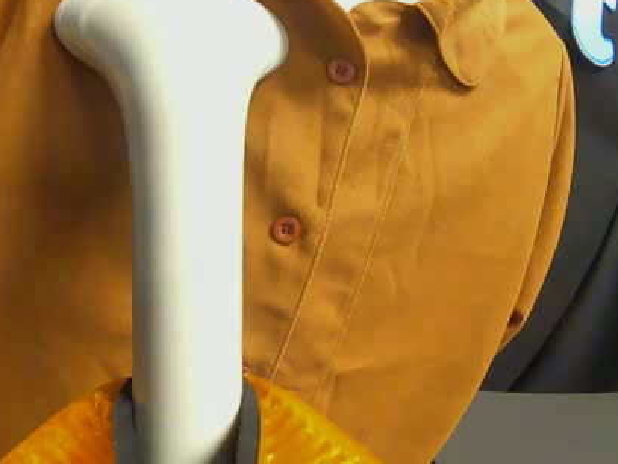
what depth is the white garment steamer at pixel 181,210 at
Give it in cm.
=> Maybe 12.0 cm.
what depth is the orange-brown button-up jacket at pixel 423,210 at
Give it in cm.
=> Maybe 28.3 cm.
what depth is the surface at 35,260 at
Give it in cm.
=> Maybe 21.6 cm.
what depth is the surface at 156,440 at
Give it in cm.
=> Maybe 11.0 cm.
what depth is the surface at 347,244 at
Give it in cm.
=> Maybe 26.9 cm.
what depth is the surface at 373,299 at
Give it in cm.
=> Maybe 28.2 cm.
